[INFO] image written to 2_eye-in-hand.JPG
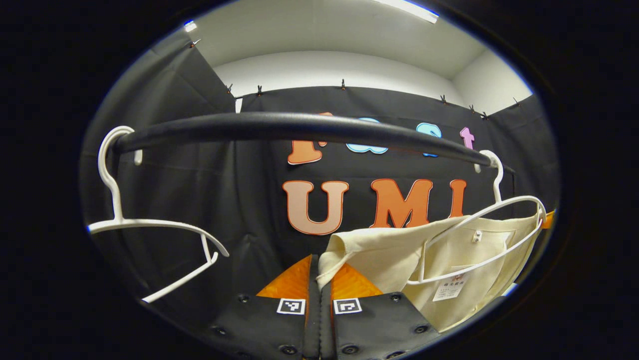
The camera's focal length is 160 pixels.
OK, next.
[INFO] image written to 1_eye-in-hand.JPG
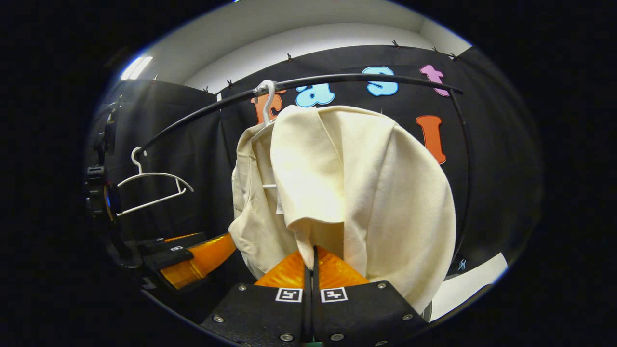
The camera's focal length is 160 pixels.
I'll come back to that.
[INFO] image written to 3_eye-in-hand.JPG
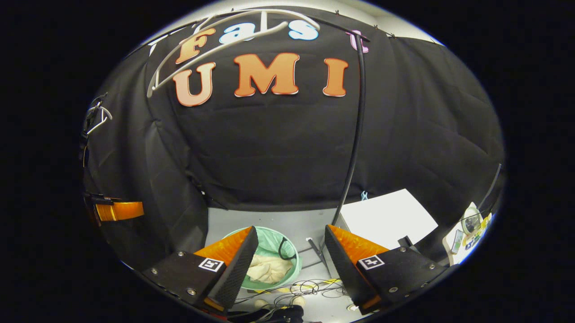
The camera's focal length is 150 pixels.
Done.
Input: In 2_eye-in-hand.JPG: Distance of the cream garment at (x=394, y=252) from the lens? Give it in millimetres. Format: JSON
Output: {"estimate_mm": 151}
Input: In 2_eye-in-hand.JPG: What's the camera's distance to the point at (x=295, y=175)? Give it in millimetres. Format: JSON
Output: {"estimate_mm": 776}
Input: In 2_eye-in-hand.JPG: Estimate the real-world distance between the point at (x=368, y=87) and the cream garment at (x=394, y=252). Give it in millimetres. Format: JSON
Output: {"estimate_mm": 1123}
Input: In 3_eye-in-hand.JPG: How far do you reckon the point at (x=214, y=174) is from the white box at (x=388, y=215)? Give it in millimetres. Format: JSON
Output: {"estimate_mm": 1174}
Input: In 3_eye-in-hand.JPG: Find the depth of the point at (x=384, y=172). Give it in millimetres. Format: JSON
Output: {"estimate_mm": 1092}
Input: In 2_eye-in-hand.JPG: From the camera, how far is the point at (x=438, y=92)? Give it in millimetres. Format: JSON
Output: {"estimate_mm": 791}
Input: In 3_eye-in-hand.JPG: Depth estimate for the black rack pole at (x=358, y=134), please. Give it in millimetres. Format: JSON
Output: {"estimate_mm": 360}
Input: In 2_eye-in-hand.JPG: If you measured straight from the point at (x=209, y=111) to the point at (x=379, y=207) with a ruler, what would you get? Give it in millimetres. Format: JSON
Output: {"estimate_mm": 1015}
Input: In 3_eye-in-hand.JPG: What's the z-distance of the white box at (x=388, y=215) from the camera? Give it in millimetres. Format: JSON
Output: {"estimate_mm": 554}
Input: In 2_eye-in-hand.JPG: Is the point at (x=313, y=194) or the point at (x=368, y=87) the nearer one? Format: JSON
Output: {"estimate": "point at (x=313, y=194)"}
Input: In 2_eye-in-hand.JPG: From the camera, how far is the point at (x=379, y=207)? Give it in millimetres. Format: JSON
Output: {"estimate_mm": 698}
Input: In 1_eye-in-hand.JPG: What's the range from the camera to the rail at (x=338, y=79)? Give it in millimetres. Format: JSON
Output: {"estimate_mm": 205}
